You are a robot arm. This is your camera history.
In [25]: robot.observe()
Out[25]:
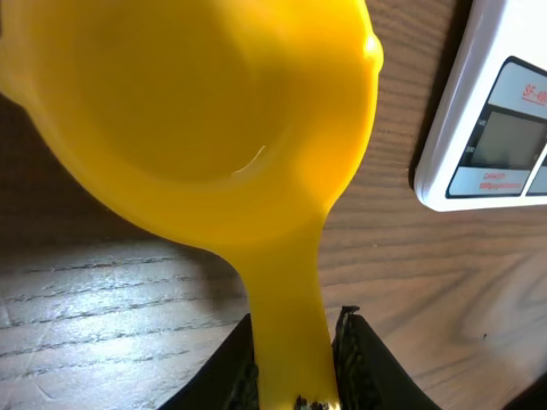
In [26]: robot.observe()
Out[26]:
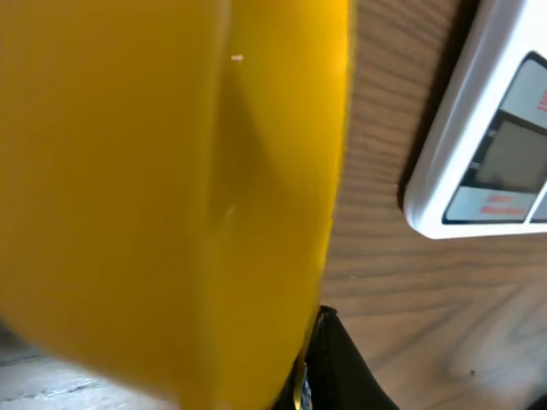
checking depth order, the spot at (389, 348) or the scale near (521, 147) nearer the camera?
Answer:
the scale near (521, 147)
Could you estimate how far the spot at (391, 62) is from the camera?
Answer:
roughly 10.0 cm
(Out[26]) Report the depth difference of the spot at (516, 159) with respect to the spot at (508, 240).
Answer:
roughly -6.8 cm
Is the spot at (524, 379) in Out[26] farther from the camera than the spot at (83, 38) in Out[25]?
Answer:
yes
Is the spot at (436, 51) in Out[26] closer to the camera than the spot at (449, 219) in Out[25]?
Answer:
yes
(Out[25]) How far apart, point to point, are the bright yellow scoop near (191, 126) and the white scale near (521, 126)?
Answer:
roughly 13.5 cm
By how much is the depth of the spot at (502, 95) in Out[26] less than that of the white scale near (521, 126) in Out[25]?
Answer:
4.7 cm
